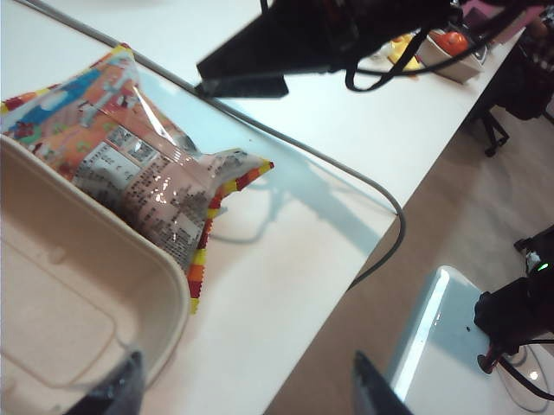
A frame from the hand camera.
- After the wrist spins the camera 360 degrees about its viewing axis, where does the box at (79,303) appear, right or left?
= left
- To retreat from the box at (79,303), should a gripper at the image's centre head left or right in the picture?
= right
